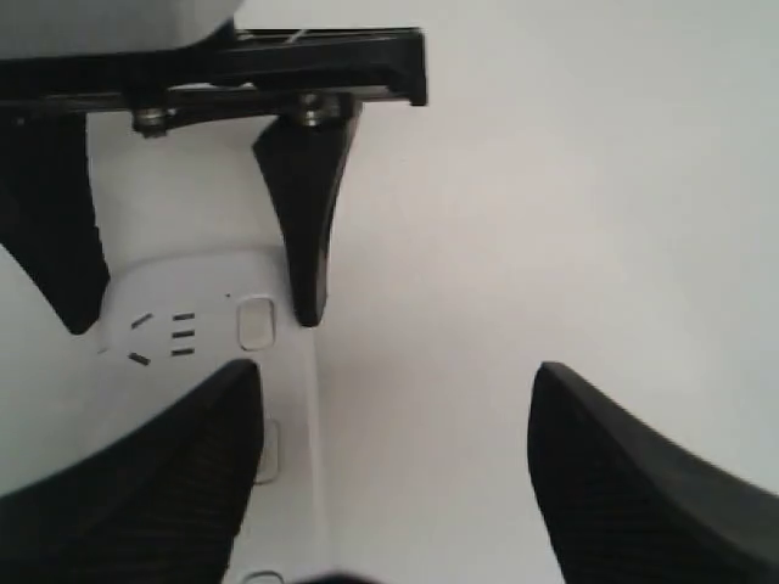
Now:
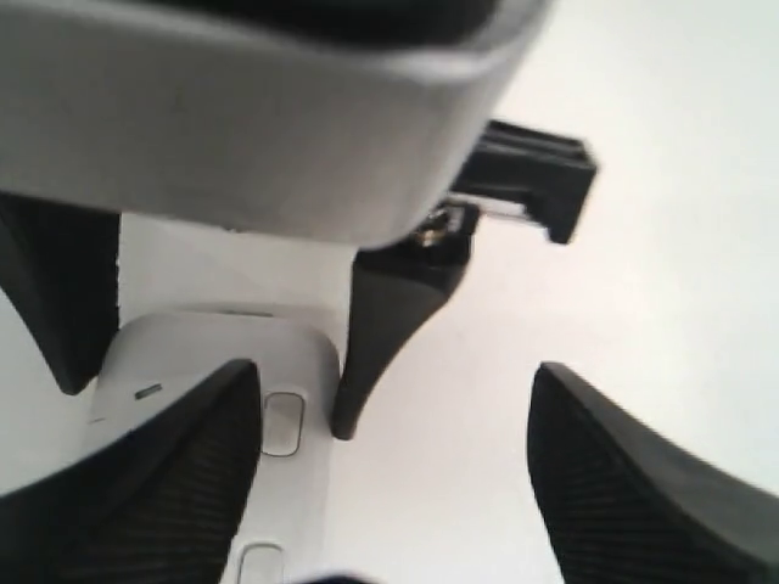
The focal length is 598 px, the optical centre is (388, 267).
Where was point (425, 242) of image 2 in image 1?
[310, 122]
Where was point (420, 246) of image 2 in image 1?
[306, 125]
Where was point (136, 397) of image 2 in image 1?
[133, 326]
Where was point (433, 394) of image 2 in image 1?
[388, 290]
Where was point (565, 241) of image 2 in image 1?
[424, 103]
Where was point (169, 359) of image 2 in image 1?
[156, 292]
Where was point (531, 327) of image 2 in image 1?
[463, 221]
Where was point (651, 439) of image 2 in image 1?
on the gripper
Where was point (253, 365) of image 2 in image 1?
on the gripper
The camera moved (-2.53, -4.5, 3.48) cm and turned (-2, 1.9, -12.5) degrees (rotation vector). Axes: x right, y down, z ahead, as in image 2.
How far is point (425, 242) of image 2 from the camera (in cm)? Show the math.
In image 1: (310, 122)
Lens distortion: small
With the camera's turn undone = (310, 122) rotated by (2, -1.9, 12.5) degrees = (325, 83)
Parallax in y = 83 - 242 = -159 px
Pixels from centre = 83 - 267 = -184 px
Depth = (focal length · move down - pixels from centre · move ahead) / parallax = (598 · (-4.5) - (-184) · 3.48) / (-159) = (-2691 - (-640.32)) / (-159) = -2050.68 / (-159) = 12.9 cm
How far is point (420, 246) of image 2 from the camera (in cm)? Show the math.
In image 1: (306, 125)
Lens distortion: small
With the camera's turn undone = (306, 125) rotated by (2, -1.9, 12.5) degrees = (320, 85)
Parallax in y = 85 - 246 = -161 px
Pixels from centre = 85 - 267 = -182 px
Depth = (focal length · move down - pixels from centre · move ahead) / parallax = (598 · (-4.5) - (-182) · 3.48) / (-161) = (-2691 - (-633.36)) / (-161) = -2057.64 / (-161) = 12.8 cm
